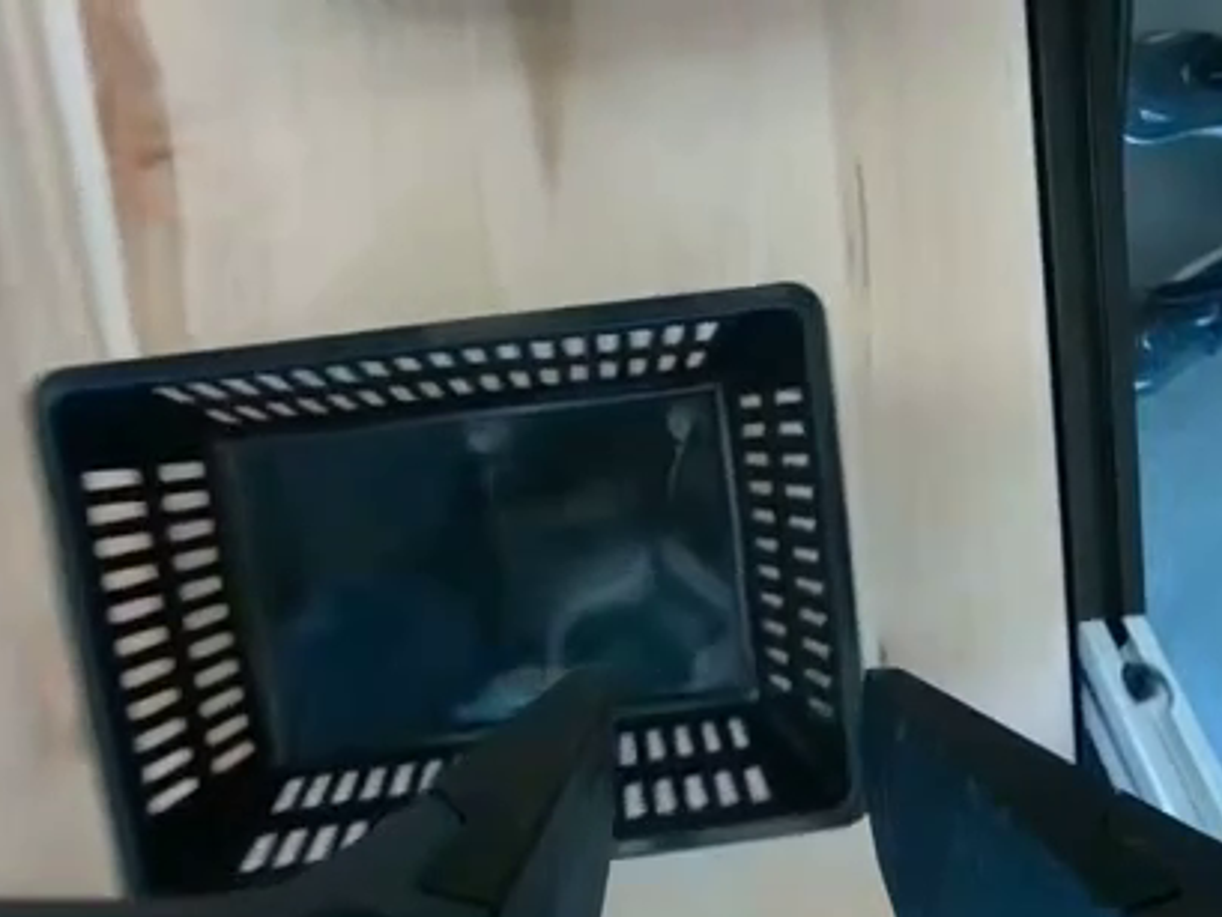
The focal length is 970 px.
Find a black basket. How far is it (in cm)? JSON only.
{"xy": [467, 580], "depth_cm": 24.9}
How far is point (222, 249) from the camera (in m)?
0.23
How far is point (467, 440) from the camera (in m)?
0.24
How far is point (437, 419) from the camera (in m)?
0.24
